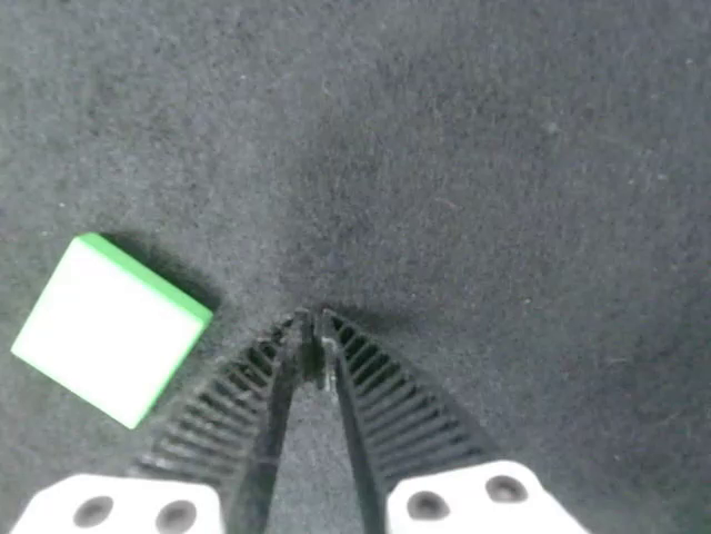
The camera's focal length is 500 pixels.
Q1. From the point at (332, 71), how far is the green square near (109, 327) in cm? Leave out the unit.
A1. 7.8

Q2. does the black cloth near (500, 167) sit further than 20 centimetres away from the lens
A2. no

Q3. How far does the black cloth near (500, 167) sit from the point at (619, 456) in cm? Leave out the unit.
A3. 7.8

Q4. What depth does the camera see the green square near (109, 327) at in cm? Leave out the unit.
A4. 11.9

Q5. What is the distance between the camera and the point at (581, 507) in cm? Leave out the unit.
A5. 12.9

Q6. What depth would a depth sensor at the camera report for the point at (460, 87) in cm? Leave out the unit.
A6. 11.1

